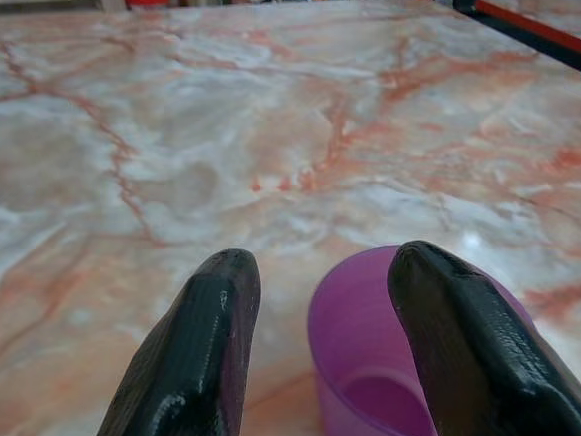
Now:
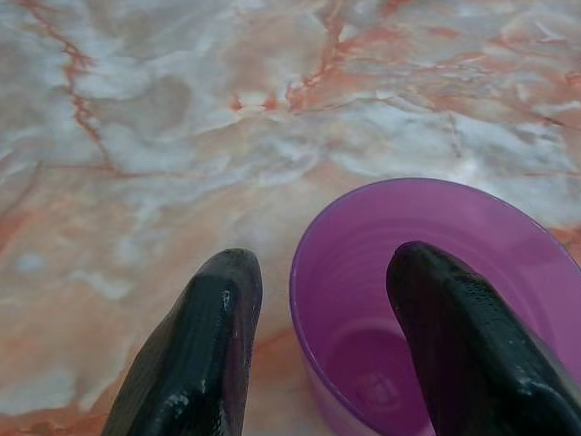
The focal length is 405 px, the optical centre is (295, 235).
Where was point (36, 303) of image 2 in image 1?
[84, 351]
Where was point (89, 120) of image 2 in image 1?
[132, 198]
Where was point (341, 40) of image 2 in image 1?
[344, 133]
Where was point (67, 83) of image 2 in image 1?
[114, 168]
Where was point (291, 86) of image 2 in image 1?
[302, 171]
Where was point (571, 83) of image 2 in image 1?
[542, 169]
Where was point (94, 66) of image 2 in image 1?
[136, 154]
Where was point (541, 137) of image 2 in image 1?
[518, 214]
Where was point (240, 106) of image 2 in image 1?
[259, 188]
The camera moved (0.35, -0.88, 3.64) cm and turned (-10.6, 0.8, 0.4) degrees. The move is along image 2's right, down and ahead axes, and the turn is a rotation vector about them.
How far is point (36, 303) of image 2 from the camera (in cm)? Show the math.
In image 1: (84, 351)
Lens distortion: small
Corrected for the turn = (84, 351) rotated by (10.6, -0.8, -0.4) degrees = (85, 275)
Disparity in x = 85 - 36 = 49 px
Pixels from centre = 85 - 295 = -210 px
Depth = (focal length × move right - pixels from centre × move ahead) / disparity = (405 × 0.35 - (-210) × 3.64) / 49 = (141.75 - (-764.4)) / 49 = 906.15 / 49 = 18.5 cm
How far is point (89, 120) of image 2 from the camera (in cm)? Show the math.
In image 1: (132, 198)
Lens distortion: small
Corrected for the turn = (132, 198) rotated by (10.6, -0.8, -0.4) degrees = (119, 121)
Disparity in x = 119 - 89 = 30 px
Pixels from centre = 119 - 295 = -176 px
Depth = (focal length × move right - pixels from centre × move ahead) / disparity = (405 × 0.35 - (-176) × 3.64) / 30 = (141.75 - (-640.64)) / 30 = 782.39 / 30 = 26.1 cm
